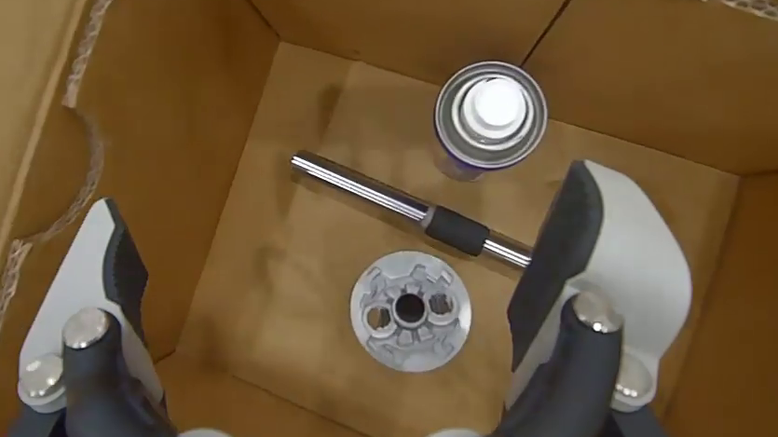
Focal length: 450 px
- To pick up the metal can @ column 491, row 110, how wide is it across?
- Maybe 0.043m.
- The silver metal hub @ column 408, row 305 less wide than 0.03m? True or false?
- false
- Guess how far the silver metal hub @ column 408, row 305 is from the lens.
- That's 0.221m.
